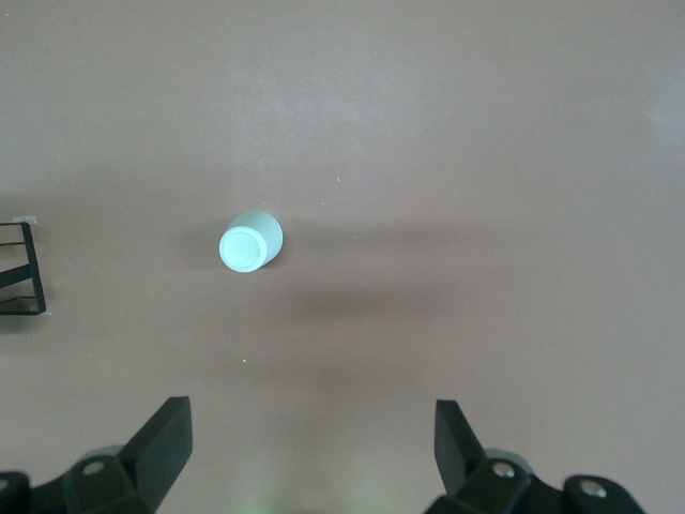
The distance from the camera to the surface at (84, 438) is 64.3 cm.
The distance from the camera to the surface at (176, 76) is 52.1 cm.
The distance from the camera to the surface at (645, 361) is 61.2 cm.
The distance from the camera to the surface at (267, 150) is 54.2 cm.
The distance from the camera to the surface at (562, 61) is 51.7 cm.
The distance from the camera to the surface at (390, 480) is 66.1 cm.
